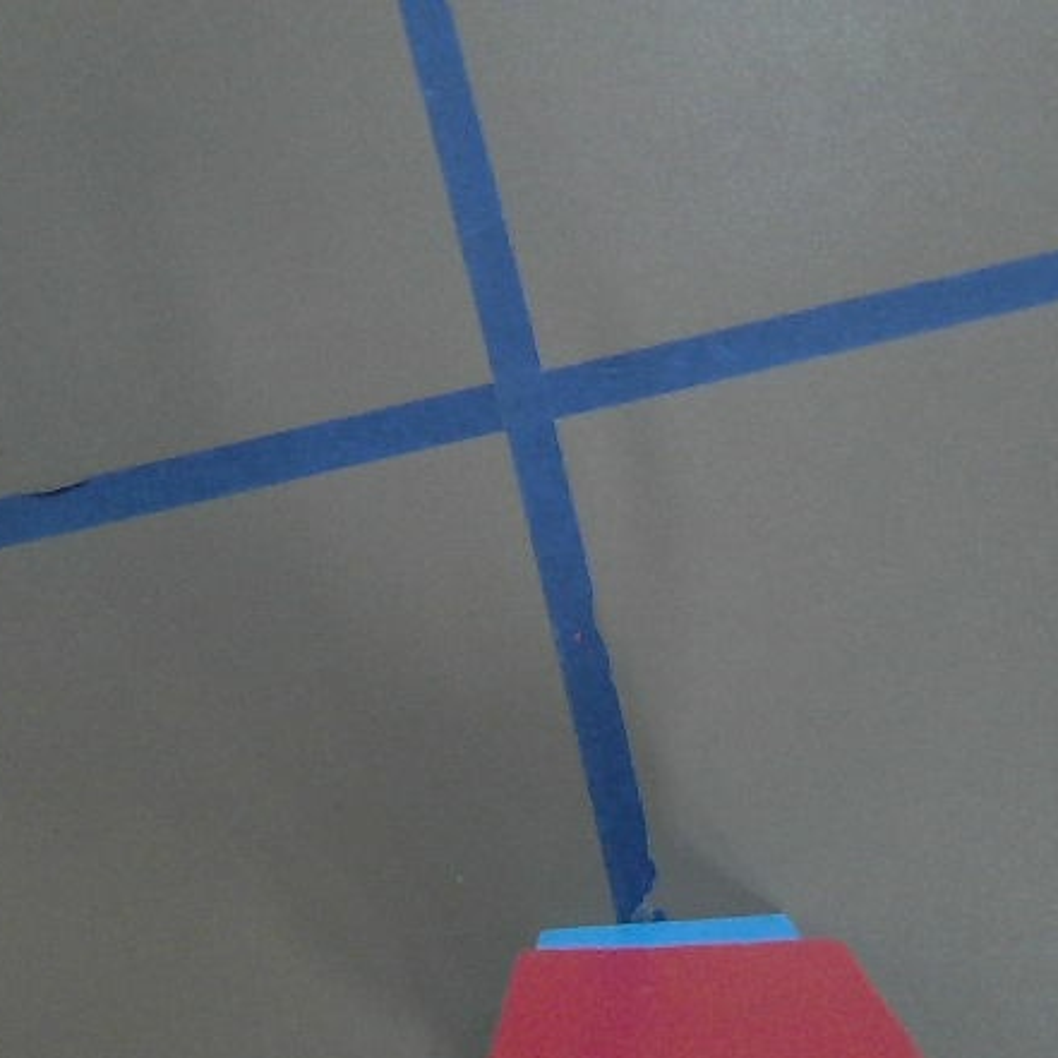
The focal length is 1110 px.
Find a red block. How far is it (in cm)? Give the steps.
Position in the image: (720, 1044)
Endpoints: (495, 1046), (915, 1046)
Apparent size = 915 - 495 = 420 px
Actual size ~ 5.2 cm
Depth = focal length * actual size / apparent size = 1110 * 5.2 / 420 = 13.7 cm
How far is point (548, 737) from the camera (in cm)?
22.2
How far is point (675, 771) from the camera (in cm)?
22.2
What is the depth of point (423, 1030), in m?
0.222
